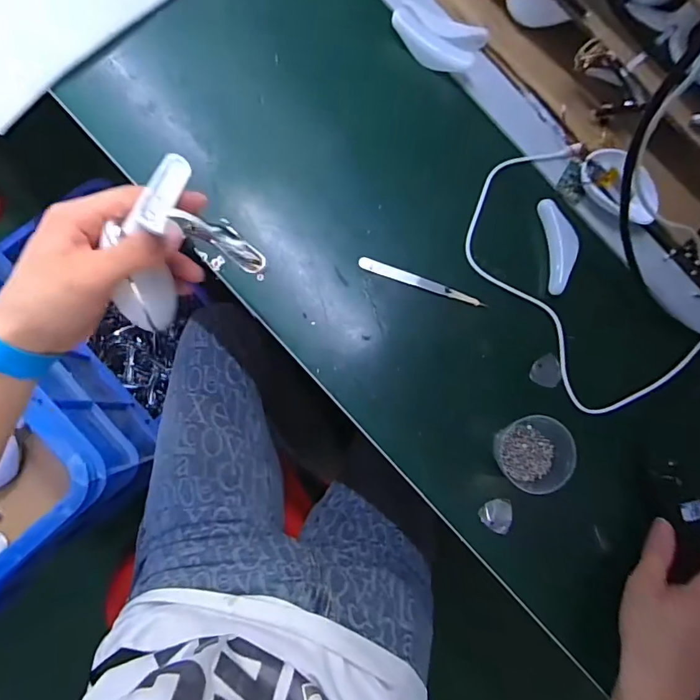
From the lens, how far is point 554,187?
469mm

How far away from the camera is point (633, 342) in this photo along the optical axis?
45.2cm

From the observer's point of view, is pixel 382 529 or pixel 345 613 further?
pixel 382 529

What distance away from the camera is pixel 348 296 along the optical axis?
1.462 ft

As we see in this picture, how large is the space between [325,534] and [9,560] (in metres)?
0.33

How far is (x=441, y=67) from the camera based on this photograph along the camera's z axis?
17.68 inches

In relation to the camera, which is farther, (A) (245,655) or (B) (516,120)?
(B) (516,120)

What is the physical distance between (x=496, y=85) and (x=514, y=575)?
47.6 cm

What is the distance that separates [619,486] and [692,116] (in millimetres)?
339

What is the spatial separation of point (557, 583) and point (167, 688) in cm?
34.5

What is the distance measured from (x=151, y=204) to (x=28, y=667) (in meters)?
0.76

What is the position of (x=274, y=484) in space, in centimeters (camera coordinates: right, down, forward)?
(-9.8, 17.4, 60.2)

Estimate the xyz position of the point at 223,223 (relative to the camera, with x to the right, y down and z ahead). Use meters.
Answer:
(-0.091, -0.090, 0.342)

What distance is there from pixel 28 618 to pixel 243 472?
1.468 feet

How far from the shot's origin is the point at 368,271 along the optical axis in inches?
17.65

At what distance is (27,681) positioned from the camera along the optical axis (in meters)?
0.67

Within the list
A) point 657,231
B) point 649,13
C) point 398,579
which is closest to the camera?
point 649,13

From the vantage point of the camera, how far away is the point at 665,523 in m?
0.42

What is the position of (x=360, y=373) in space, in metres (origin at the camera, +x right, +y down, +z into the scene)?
(0.010, 0.023, 0.445)

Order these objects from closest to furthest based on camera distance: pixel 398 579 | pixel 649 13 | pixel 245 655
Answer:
pixel 245 655 < pixel 649 13 < pixel 398 579

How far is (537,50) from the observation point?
48.0 centimetres

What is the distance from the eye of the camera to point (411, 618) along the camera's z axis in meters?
0.53

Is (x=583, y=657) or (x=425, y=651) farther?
(x=425, y=651)
